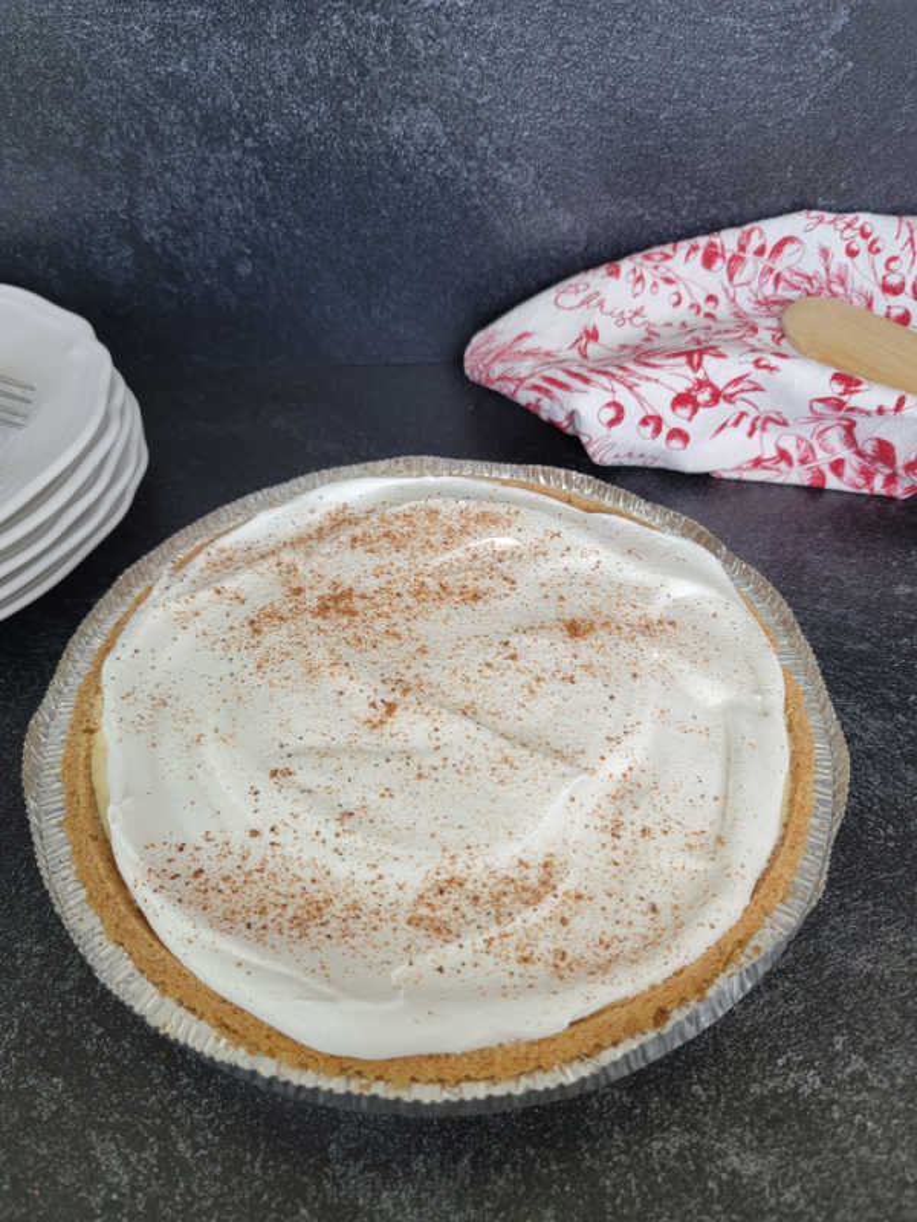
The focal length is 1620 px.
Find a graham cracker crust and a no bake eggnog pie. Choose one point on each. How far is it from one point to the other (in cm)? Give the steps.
Graham cracker crust: pixel (447, 1062), depth ~ 45.2 cm
No bake eggnog pie: pixel (437, 776), depth ~ 49.5 cm
Offset across the image ~ 7.5 cm
Depth offset = 49.5 - 45.2 = 4.3 cm
Straight-line distance = sqrt(offset across the image**2 + depth offset**2) = sqrt(7.5**2 + 4.3**2) = 8.6 cm
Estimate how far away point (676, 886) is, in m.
0.474
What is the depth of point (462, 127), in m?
0.652
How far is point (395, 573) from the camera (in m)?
0.559
